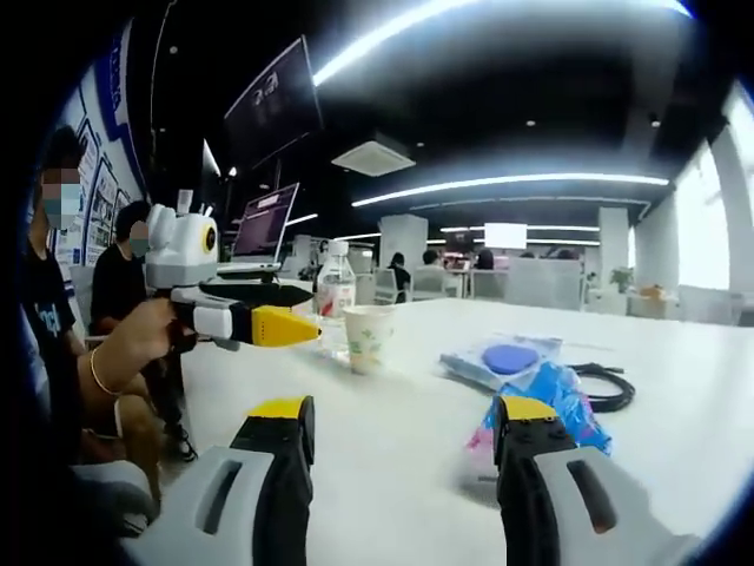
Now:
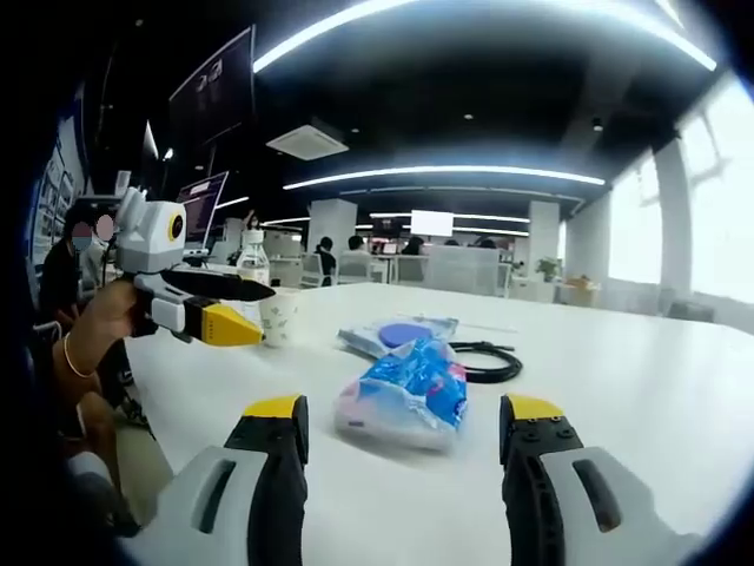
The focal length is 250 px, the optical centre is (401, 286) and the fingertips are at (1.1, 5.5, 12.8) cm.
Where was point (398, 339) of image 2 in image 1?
[508, 364]
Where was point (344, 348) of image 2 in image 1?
[447, 375]
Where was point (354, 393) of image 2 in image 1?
[482, 441]
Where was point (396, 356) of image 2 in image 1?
[515, 387]
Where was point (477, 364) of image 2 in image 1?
[593, 391]
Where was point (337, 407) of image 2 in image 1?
[463, 458]
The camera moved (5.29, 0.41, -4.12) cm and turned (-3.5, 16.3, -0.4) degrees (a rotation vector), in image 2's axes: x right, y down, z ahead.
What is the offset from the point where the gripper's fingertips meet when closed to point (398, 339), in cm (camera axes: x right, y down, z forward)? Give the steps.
Same point in image 1: (508, 364)
Lens distortion: too large to triangulate
Depth ≈ 38.9 cm
Right of the camera = (x − centre x) × depth / focal length = (398 − 401) × 38.9 / 250 = -0.5 cm
Down from the camera = (y − centre y) × depth / focal length = (339 − 286) × 38.9 / 250 = 8.2 cm
From the fingertips = (right, down, depth) − fingertips = (-0.5, 8.2, 38.9) − (1.1, 5.5, 12.8) = (-1.6, 2.7, 26.1) cm
If I closed now, would that point be between the fingertips? no
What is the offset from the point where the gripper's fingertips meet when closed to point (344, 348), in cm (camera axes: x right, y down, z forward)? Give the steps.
Same point in image 1: (447, 375)
Lens distortion: too large to triangulate
Depth ≈ 36.8 cm
Right of the camera ≈ -8.8 cm
Down from the camera ≈ 9.4 cm
From the fingertips = (right, down, depth) − fingertips = (-8.8, 9.4, 36.8) − (1.1, 5.5, 12.8) = (-9.9, 3.9, 24.0) cm
If I closed now, would that point be between the fingertips? no
